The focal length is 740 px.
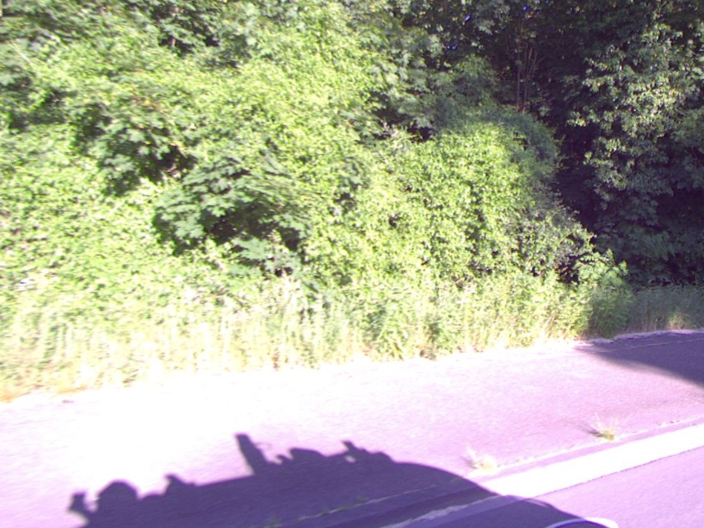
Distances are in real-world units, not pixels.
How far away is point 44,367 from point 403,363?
11.8 ft

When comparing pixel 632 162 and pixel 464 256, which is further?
pixel 632 162

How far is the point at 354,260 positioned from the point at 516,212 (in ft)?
11.0

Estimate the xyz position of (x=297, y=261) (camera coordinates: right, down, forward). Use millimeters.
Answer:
(-679, -31, 9454)

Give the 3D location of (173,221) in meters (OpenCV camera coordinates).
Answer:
(-2.29, -0.53, 9.76)

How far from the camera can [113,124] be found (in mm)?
8832

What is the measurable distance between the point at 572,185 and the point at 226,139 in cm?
991

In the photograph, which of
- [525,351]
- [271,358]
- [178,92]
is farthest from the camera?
[178,92]

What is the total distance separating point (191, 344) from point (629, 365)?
4.91m

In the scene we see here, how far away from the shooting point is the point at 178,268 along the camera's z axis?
401 inches

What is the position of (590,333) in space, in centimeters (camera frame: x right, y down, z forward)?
(353, 99, 1067)

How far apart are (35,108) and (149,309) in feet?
18.3

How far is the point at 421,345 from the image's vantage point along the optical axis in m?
8.77

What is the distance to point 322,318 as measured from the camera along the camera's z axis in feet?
29.6

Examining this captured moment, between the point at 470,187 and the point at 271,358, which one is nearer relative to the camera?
the point at 271,358

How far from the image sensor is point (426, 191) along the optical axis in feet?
40.0

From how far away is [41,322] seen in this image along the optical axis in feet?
24.7

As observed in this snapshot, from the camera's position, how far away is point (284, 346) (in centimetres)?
774

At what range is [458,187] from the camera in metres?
11.7

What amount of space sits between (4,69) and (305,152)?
4005 millimetres

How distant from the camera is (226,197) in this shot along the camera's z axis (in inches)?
367

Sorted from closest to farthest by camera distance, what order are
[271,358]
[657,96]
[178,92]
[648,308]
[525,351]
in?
[271,358], [525,351], [178,92], [648,308], [657,96]

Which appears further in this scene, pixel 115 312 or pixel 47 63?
pixel 47 63
